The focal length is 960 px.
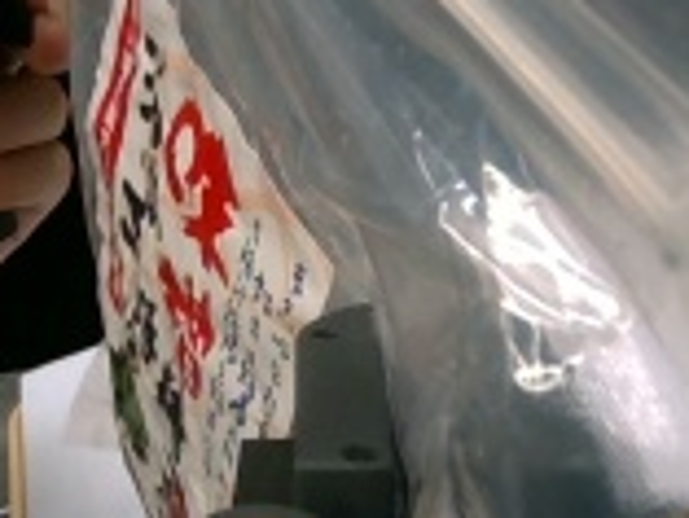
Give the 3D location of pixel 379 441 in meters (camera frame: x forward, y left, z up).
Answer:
(0.078, -0.003, -0.015)

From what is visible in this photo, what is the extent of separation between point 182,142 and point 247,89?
0.108 ft

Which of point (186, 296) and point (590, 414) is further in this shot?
point (186, 296)

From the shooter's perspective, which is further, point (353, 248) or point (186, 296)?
point (186, 296)

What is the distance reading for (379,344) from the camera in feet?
0.302

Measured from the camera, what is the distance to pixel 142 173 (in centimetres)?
16.3

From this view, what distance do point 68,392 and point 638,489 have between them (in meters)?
0.458

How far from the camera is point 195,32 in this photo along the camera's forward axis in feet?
0.416

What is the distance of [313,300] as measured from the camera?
106 millimetres

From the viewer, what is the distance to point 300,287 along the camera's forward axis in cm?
10.9

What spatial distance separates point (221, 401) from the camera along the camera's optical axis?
149 mm

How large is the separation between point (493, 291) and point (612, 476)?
17 millimetres

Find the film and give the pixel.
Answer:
(629,120)

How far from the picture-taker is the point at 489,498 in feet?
0.247

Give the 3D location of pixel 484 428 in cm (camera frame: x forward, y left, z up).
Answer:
(7.6, -1.1, -1.4)

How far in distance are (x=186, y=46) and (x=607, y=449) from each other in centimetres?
8.5

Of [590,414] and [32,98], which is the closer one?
[590,414]

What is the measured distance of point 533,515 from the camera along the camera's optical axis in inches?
2.84
